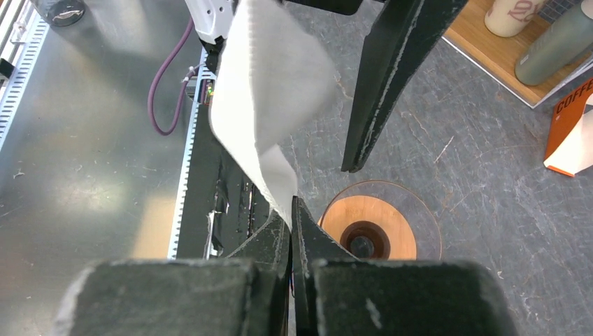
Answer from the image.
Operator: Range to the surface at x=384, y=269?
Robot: approximately 34 mm
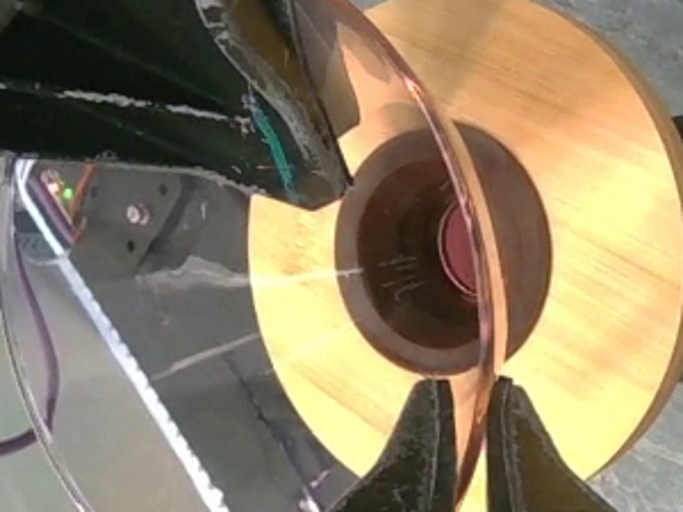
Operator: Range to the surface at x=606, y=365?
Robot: approximately 192 mm
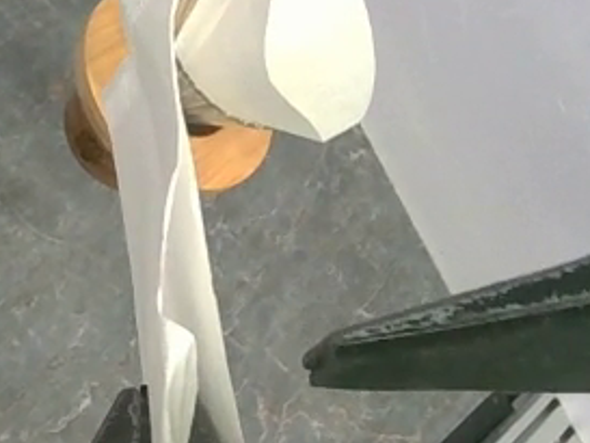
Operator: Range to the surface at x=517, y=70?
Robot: approximately 784 mm
